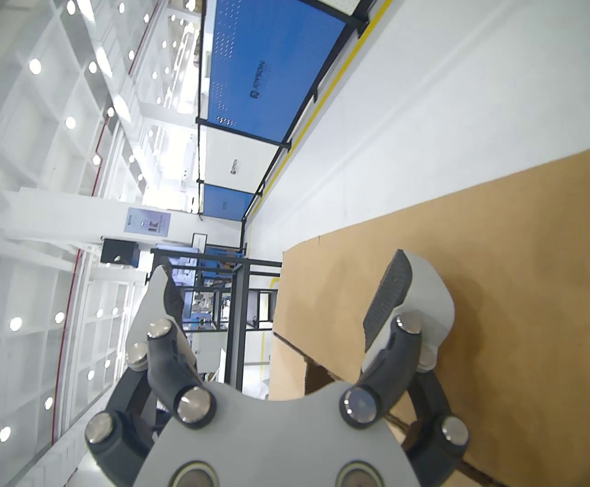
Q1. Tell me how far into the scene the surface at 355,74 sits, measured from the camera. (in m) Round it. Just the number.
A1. 1.65

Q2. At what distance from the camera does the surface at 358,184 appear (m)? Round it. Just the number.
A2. 1.47

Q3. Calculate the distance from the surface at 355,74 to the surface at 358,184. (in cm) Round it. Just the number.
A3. 95

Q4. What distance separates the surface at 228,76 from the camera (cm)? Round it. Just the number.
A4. 203

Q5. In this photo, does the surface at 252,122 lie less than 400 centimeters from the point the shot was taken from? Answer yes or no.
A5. Yes

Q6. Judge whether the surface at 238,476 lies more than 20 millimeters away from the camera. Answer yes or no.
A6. Yes

